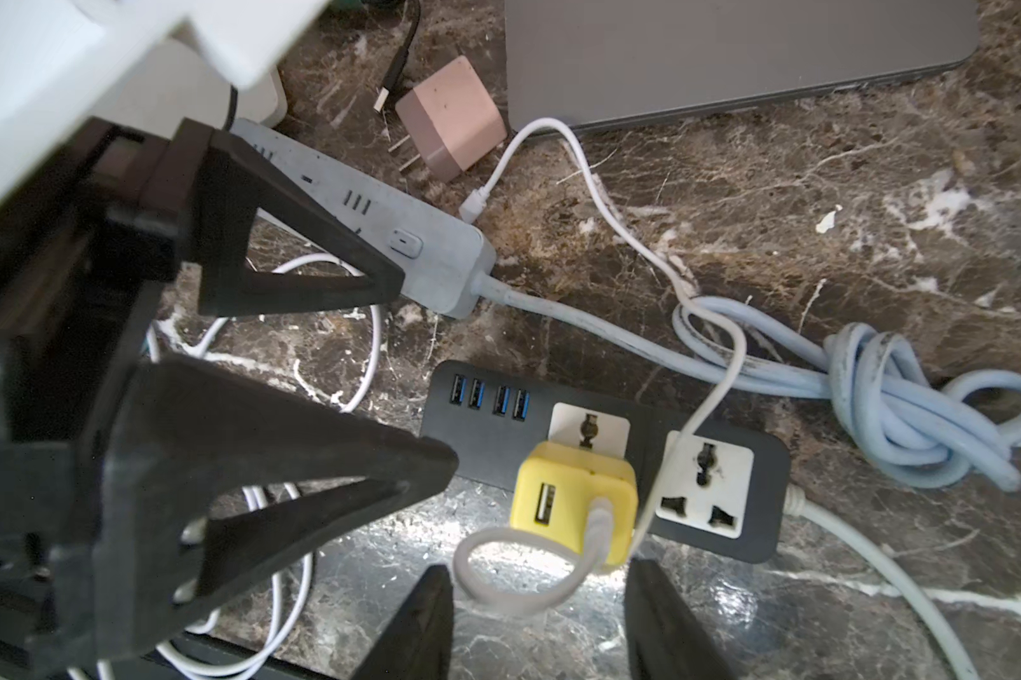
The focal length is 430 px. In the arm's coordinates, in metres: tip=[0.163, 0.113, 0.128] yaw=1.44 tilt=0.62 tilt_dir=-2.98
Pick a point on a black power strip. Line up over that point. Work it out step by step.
Black power strip: pixel (495, 444)
Spot straight below the gripper: (573, 522)
Error right in the image ≈ -0.041 m
Error up in the image ≈ 0.019 m
Image right, in the arm's axes = (cos(yaw), sin(yaw)) = (cos(1.44), sin(1.44)) = (0.130, 0.991)
Image up, in the arm's axes = (-sin(yaw), cos(yaw)) = (-0.991, 0.130)
Move = error right · image right + error up · image up = -0.041 · (0.130, 0.991) + 0.019 · (-0.991, 0.130) = (-0.024, -0.038) m
Target = tip + move = (0.163, 0.113) + (-0.024, -0.038) = (0.139, 0.075) m
Length of the move = √((-0.024)² + (-0.038)²) = 0.045 m
Lined up to begin with (within 0.02 m)? 0.045 ≥ 0.02, so no
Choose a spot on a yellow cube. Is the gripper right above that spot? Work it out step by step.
Yellow cube: pixel (570, 506)
Spot straight below the gripper: (573, 522)
Error right in the image ≈ -0.002 m
Error up in the image ≈ 0.005 m
Image right, in the arm's axes = (cos(yaw), sin(yaw)) = (cos(1.44), sin(1.44)) = (0.130, 0.991)
Image up, in the arm's axes = (-sin(yaw), cos(yaw)) = (-0.991, 0.130)
Move = error right · image right + error up · image up = -0.002 · (0.130, 0.991) + 0.005 · (-0.991, 0.130) = (-0.005, -0.001) m
Target = tip + move = (0.163, 0.113) + (-0.005, -0.001) = (0.158, 0.112) m
Length of the move = √((-0.005)² + (-0.001)²) = 0.005 m
Lined up (within 0.02 m)? 0.005 < 0.02, so yes
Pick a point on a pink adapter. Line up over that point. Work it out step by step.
Pink adapter: pixel (451, 121)
Spot straight below the gripper: (573, 522)
Error right in the image ≈ -0.068 m
Error up in the image ≈ 0.169 m
Image right, in the arm's axes = (cos(yaw), sin(yaw)) = (cos(1.44), sin(1.44)) = (0.130, 0.991)
Image up, in the arm's axes = (-sin(yaw), cos(yaw)) = (-0.991, 0.130)
Move = error right · image right + error up · image up = -0.068 · (0.130, 0.991) + 0.169 · (-0.991, 0.130) = (-0.176, -0.045) m
Target = tip + move = (0.163, 0.113) + (-0.176, -0.045) = (-0.013, 0.068) m
Length of the move = √((-0.176)² + (-0.045)²) = 0.182 m
Lined up to begin with (within 0.02 m)? 0.182 ≥ 0.02, so no
